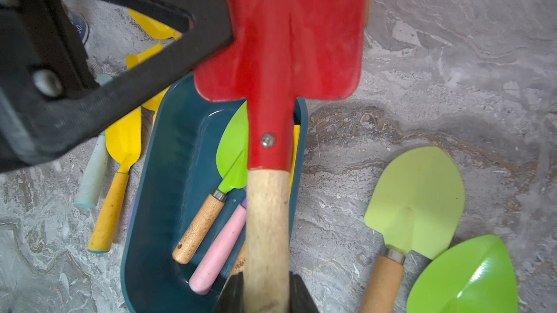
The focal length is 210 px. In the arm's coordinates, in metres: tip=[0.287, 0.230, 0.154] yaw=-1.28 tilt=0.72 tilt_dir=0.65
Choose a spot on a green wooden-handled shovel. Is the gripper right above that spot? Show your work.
Green wooden-handled shovel: pixel (229, 165)
Spot straight below the gripper: (267, 285)
Error right in the picture: about -0.088 m
Error up in the picture: about 0.084 m
Picture right, in the arm's axes = (cos(yaw), sin(yaw)) = (cos(-1.28), sin(-1.28)) = (0.287, -0.958)
Picture up, in the arm's axes = (-sin(yaw), cos(yaw)) = (0.958, 0.287)
Move = error right * picture right + error up * picture up = -0.088 * (0.287, -0.958) + 0.084 * (0.958, 0.287) = (0.055, 0.108) m
Target = tip + move = (0.287, 0.230) + (0.055, 0.108) = (0.342, 0.338) m
Length of the move = sqrt(0.055^2 + 0.108^2) = 0.121 m
Lined up (within 0.02 m)? 0.121 >= 0.02, so no
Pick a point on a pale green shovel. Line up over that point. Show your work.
Pale green shovel: pixel (415, 203)
Spot straight below the gripper: (267, 285)
Error right in the picture: about 0.110 m
Error up in the picture: about 0.040 m
Picture right, in the arm's axes = (cos(yaw), sin(yaw)) = (cos(-1.28), sin(-1.28)) = (0.287, -0.958)
Picture up, in the arm's axes = (-sin(yaw), cos(yaw)) = (0.958, 0.287)
Move = error right * picture right + error up * picture up = 0.110 * (0.287, -0.958) + 0.040 * (0.958, 0.287) = (0.070, -0.094) m
Target = tip + move = (0.287, 0.230) + (0.070, -0.094) = (0.357, 0.136) m
Length of the move = sqrt(0.070^2 + (-0.094)^2) = 0.117 m
Already lined up (within 0.02 m)? 0.117 >= 0.02, so no
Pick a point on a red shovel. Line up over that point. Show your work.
Red shovel: pixel (270, 139)
Spot straight below the gripper: (267, 285)
Error right in the picture: about 0.007 m
Error up in the picture: about 0.058 m
Picture right, in the arm's axes = (cos(yaw), sin(yaw)) = (cos(-1.28), sin(-1.28)) = (0.287, -0.958)
Picture up, in the arm's axes = (-sin(yaw), cos(yaw)) = (0.958, 0.287)
Move = error right * picture right + error up * picture up = 0.007 * (0.287, -0.958) + 0.058 * (0.958, 0.287) = (0.058, 0.010) m
Target = tip + move = (0.287, 0.230) + (0.058, 0.010) = (0.345, 0.240) m
Length of the move = sqrt(0.058^2 + 0.010^2) = 0.059 m
Already lined up (within 0.02 m)? 0.059 >= 0.02, so no
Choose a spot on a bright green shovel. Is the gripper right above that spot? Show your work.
Bright green shovel: pixel (466, 296)
Spot straight below the gripper: (267, 285)
Error right in the picture: about 0.140 m
Error up in the picture: about -0.034 m
Picture right, in the arm's axes = (cos(yaw), sin(yaw)) = (cos(-1.28), sin(-1.28)) = (0.287, -0.958)
Picture up, in the arm's axes = (-sin(yaw), cos(yaw)) = (0.958, 0.287)
Move = error right * picture right + error up * picture up = 0.140 * (0.287, -0.958) + (-0.034) * (0.958, 0.287) = (0.008, -0.144) m
Target = tip + move = (0.287, 0.230) + (0.008, -0.144) = (0.295, 0.086) m
Length of the move = sqrt(0.008^2 + (-0.144)^2) = 0.144 m
Lined up (within 0.02 m)? 0.144 >= 0.02, so no
